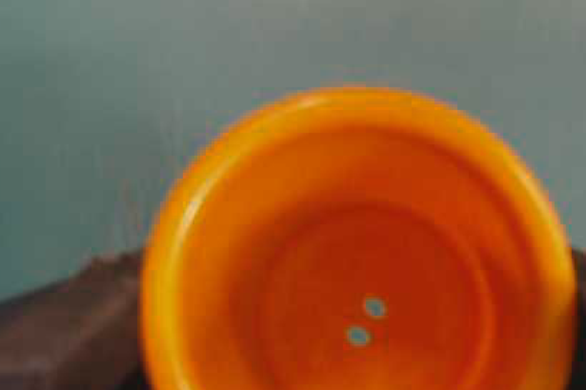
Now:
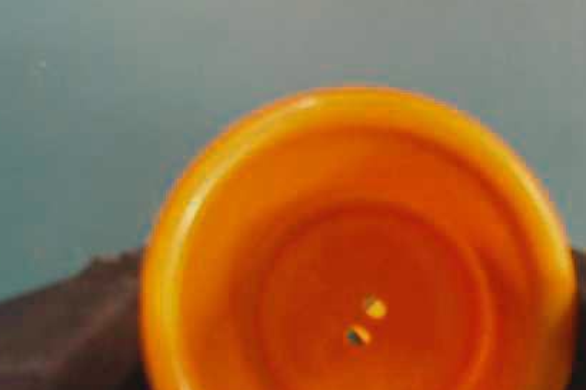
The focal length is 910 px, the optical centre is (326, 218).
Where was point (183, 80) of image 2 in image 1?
out of view
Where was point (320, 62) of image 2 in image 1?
out of view
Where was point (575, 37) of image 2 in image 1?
out of view
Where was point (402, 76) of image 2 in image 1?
out of view
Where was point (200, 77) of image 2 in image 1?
out of view
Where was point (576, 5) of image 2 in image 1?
out of view
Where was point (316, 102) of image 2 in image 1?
moved
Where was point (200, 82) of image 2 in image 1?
out of view
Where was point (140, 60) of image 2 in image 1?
out of view
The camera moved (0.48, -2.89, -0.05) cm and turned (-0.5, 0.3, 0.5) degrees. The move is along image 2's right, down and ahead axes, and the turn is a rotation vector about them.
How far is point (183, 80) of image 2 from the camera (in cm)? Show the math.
In image 1: out of view, so can't triangulate
Depth ~ 26.1 cm
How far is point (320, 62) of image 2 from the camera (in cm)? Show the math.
In image 1: out of view, so can't triangulate
Depth ~ 26.1 cm
